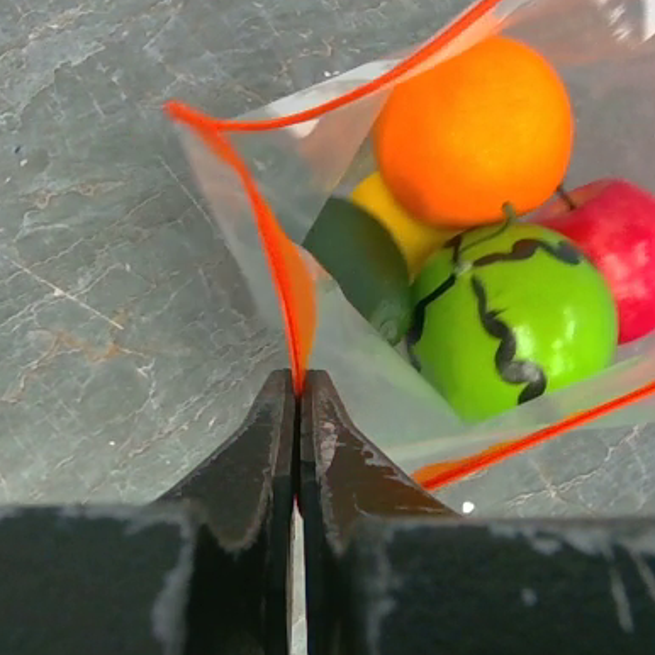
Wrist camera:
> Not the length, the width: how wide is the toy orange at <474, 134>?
0.072 m
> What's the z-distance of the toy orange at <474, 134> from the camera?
0.232 m
